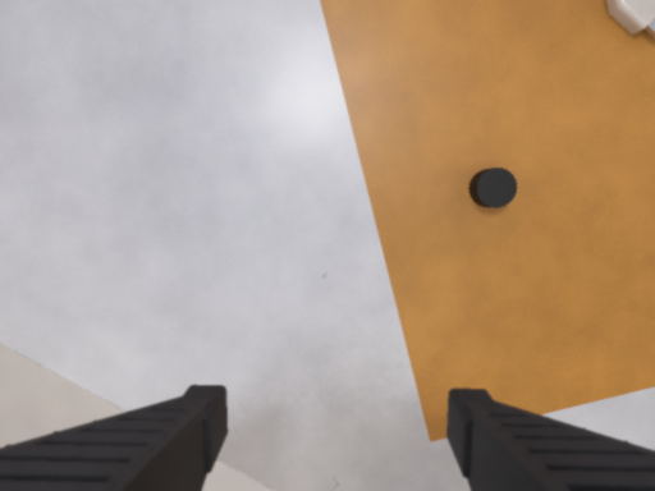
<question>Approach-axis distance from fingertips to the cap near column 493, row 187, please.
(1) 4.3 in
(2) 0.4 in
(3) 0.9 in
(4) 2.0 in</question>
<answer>1</answer>
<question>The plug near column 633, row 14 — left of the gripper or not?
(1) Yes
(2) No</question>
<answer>2</answer>
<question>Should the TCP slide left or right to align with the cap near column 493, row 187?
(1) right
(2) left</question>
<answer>1</answer>
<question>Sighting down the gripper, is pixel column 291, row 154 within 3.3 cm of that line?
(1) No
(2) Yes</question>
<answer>1</answer>
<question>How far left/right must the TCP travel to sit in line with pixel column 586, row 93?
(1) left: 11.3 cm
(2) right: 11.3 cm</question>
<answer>2</answer>
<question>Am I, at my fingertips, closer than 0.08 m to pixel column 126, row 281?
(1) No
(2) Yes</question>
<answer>1</answer>
